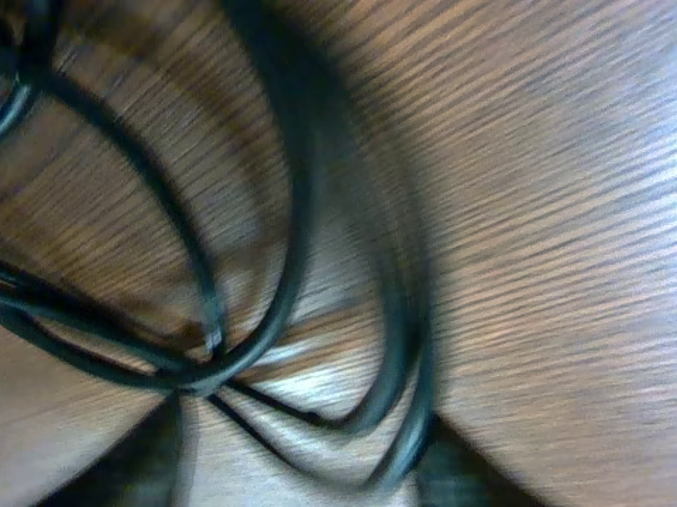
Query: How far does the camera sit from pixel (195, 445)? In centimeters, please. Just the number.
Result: 17.9
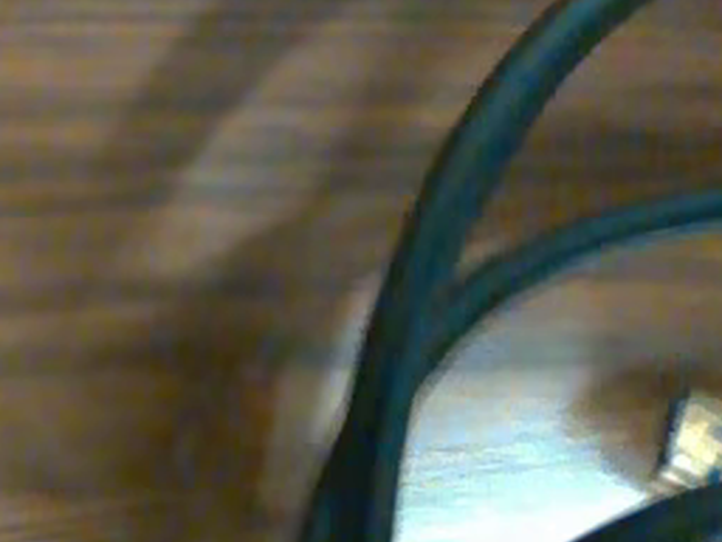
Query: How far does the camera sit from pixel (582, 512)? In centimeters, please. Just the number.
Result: 11.2
